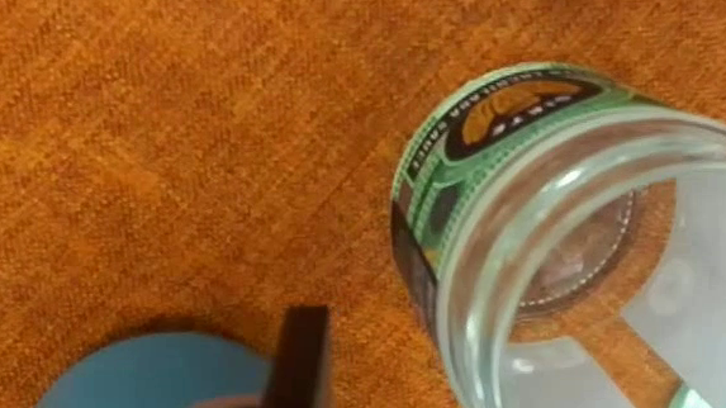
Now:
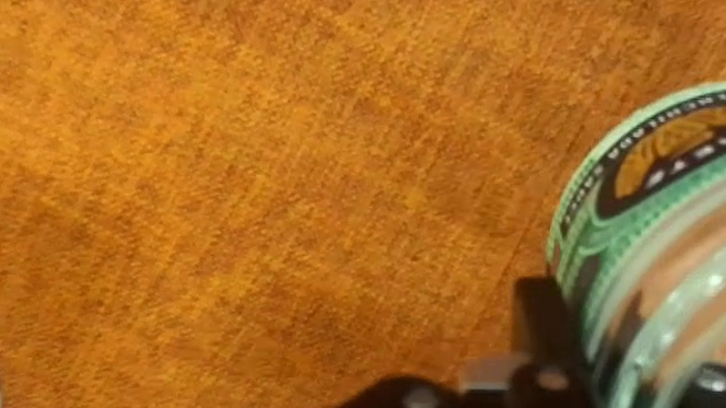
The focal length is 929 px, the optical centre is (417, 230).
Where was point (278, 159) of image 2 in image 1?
[101, 28]
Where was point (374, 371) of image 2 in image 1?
[161, 279]
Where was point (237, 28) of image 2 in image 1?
out of view
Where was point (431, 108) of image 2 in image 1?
[283, 15]
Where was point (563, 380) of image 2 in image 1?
on the gripper
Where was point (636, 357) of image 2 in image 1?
moved
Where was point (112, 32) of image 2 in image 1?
out of view
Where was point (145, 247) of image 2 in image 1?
out of view
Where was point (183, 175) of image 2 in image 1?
out of view
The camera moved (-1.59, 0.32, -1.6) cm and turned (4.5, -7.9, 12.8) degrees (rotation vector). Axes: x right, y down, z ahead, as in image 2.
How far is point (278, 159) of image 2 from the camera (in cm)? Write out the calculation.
Match in image 1: (101, 28)
Lens distortion: small
Without the rotation = (101, 28) rotated by (-4.5, 7.9, -12.8) degrees = (213, 166)
Disparity in x = 213 - 278 = -65 px
Pixels from centre = 213 - 417 = -204 px
Depth = (focal length · move right - pixels from centre · move ahead) / disparity = (929 · (-1.59) - (-204) · (-1.6)) / (-65) = (-1477.11 - 326.4) / (-65) = -1803.51 / (-65) = 27.7 cm
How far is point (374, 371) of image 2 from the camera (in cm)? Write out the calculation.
Match in image 1: (161, 279)
Lens distortion: small
Without the rotation = (161, 279) rotated by (-4.5, 7.9, -12.8) degrees = (317, 390)
Disparity in x = 317 - 374 = -57 px
Pixels from centre = 317 - 417 = -100 px
Depth = (focal length · move right - pixels from centre · move ahead) / disparity = (929 · (-1.59) - (-100) · (-1.6)) / (-57) = (-1477.11 - 160) / (-57) = -1637.11 / (-57) = 28.7 cm
